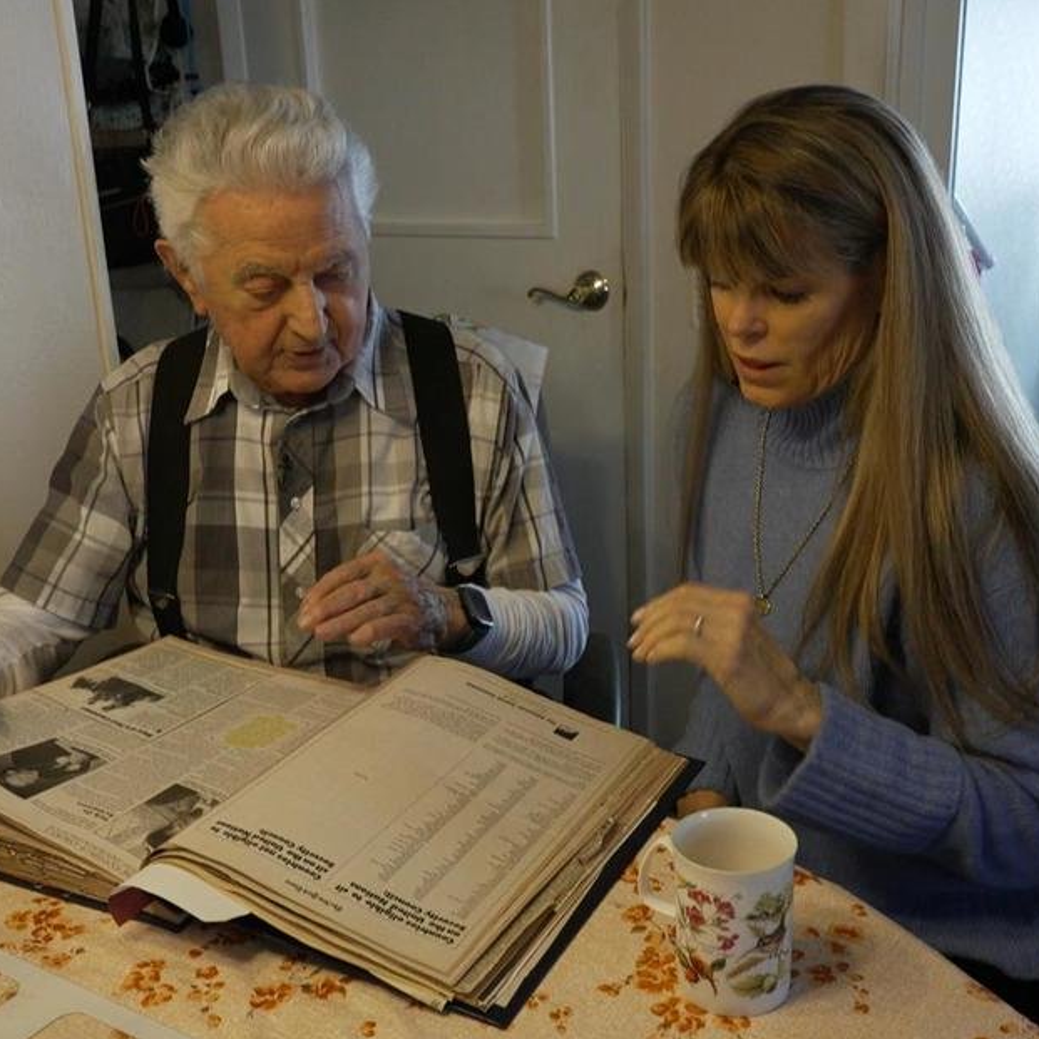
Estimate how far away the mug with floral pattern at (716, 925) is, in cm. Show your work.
Opposite edges: (719, 806), (720, 1015)
Actual size ≈ 12.8 cm
Apparent size = √((720 − 719)² + (1015 − 806)²) = 209 px
Focal length ≈ 1290 px
Depth = focal length × actual size / apparent size = 1290 × 12.8 / 209 = 79.0 cm
